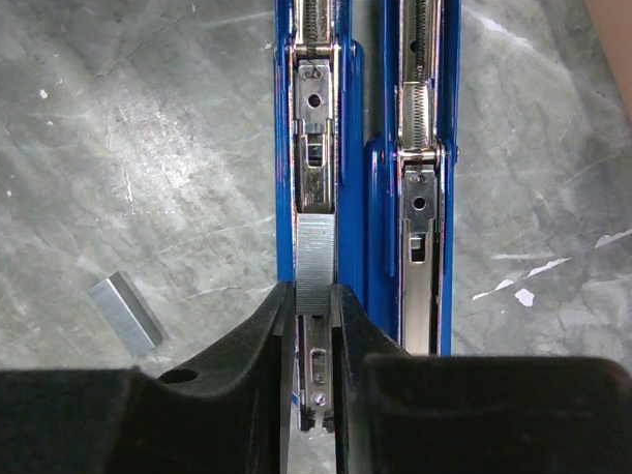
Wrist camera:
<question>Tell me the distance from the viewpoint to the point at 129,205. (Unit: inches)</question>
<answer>I'd say 7.3 inches.</answer>
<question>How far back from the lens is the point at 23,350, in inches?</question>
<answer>About 8.2 inches from the camera.</answer>
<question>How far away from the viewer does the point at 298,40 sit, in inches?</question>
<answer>The depth is 5.4 inches.</answer>
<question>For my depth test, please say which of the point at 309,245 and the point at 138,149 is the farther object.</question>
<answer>I think the point at 138,149.</answer>
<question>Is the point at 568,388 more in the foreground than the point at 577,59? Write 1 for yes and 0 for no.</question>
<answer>1</answer>
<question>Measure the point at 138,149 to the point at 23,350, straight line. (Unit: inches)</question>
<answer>Somewhere around 4.4 inches.</answer>
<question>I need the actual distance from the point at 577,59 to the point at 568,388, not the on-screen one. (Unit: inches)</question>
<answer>6.5 inches or so.</answer>
